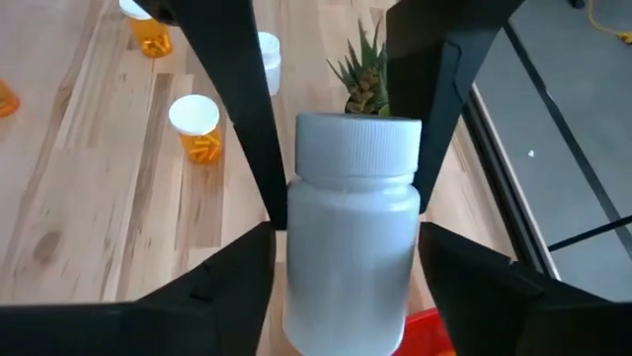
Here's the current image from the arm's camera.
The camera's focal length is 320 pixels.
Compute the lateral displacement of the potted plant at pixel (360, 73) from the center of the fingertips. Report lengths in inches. Approximately 1.1 inches to the right.
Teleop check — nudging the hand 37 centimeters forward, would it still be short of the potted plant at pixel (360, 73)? No.
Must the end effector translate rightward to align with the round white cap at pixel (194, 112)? No.
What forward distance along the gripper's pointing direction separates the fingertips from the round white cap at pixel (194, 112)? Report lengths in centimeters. Close to 21.0 centimeters.
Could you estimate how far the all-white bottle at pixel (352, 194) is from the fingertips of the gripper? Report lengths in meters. The gap is 0.034 meters.
